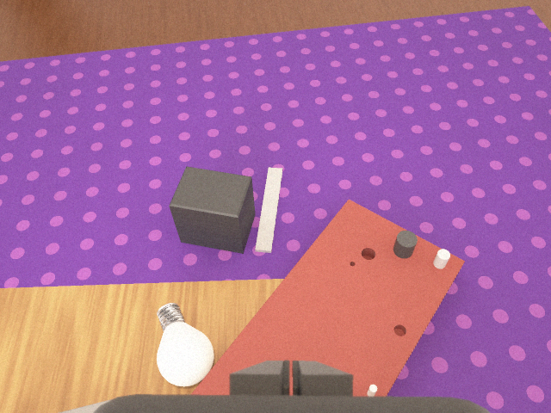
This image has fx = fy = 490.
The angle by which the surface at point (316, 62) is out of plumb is 90°.
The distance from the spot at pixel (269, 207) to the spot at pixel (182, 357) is 16 cm.
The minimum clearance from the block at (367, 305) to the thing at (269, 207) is 3 cm.
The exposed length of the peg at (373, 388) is 1 cm.
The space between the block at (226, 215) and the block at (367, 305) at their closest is 5 cm.
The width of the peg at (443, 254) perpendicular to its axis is 1 cm.
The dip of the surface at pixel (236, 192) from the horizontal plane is 0°.
